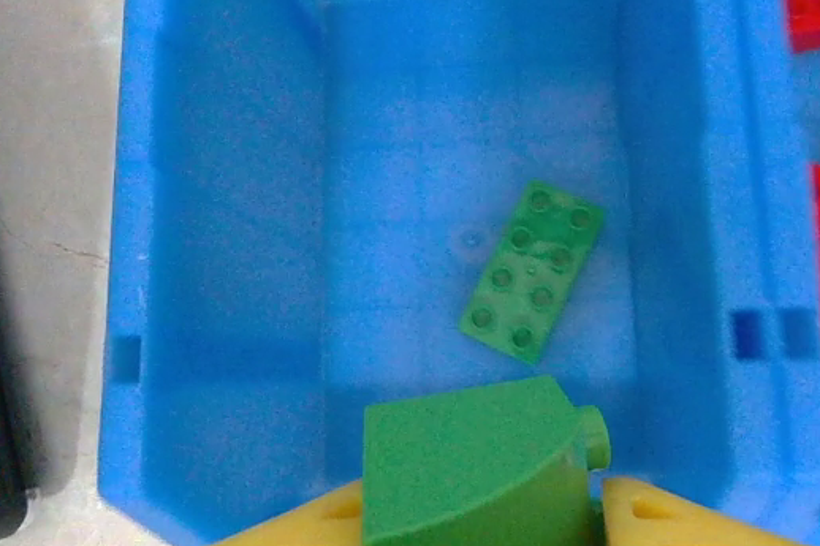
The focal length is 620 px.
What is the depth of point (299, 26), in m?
0.241
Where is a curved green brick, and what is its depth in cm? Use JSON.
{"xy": [478, 524], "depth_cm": 6.9}
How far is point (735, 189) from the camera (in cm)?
13.8
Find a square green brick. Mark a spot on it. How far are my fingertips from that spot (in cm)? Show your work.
Where the fingertips would meet: at (498, 515), depth ≈ 9.3 cm
Square green brick: at (524, 285), depth ≈ 23.2 cm
Ahead = object depth - fingertip depth = 23.2 - 9.3 = 13.9 cm
Right of the fingertips ≈ 1.1 cm
Down from the fingertips ≈ -3.3 cm
Straight-line distance = √(ahead² + right² + down²) = √(13.9² + 1.1² + (-3.3)²) = 14.3 cm
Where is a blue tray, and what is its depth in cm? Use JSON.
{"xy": [355, 73], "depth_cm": 26.6}
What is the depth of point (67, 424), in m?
0.258
